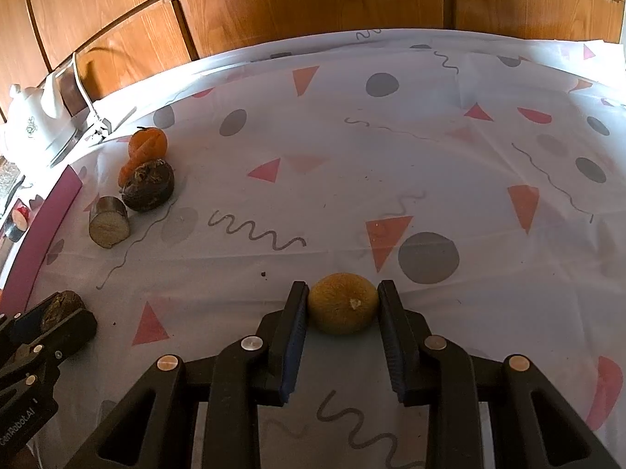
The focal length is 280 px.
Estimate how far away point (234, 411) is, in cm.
5.0
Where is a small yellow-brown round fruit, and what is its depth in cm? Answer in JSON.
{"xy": [344, 309], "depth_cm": 10.3}
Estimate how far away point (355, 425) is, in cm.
8.4
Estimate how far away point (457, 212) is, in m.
0.145
